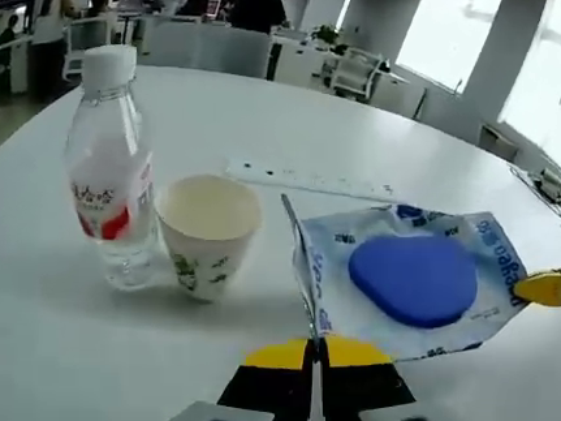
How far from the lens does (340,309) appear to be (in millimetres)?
141

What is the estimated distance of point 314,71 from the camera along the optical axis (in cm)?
281.0

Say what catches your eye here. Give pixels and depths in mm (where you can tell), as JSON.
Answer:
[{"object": "long white strip", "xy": [309, 180], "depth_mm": 386}, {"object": "table", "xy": [48, 349]}, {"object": "water bottle", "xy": [111, 167]}, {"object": "paper cup", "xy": [208, 232]}]

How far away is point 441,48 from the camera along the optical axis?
2.719 m

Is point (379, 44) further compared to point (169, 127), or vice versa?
point (379, 44)

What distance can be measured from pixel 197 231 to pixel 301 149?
29.7cm

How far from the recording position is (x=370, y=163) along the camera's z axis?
0.488m

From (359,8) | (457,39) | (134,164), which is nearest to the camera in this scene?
(134,164)

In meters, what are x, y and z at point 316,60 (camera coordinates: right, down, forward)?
(0.360, -1.669, 2.728)

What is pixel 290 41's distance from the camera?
266.9cm

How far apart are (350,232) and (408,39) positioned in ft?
15.030

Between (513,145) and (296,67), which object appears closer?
(513,145)

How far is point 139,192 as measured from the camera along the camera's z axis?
0.149m

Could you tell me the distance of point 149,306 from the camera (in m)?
0.190

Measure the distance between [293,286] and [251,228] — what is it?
89 millimetres

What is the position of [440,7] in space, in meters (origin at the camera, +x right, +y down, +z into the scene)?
(2.154, -2.966, 2.632)

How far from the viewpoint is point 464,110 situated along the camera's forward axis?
116.7 centimetres

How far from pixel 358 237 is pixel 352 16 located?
6.688m
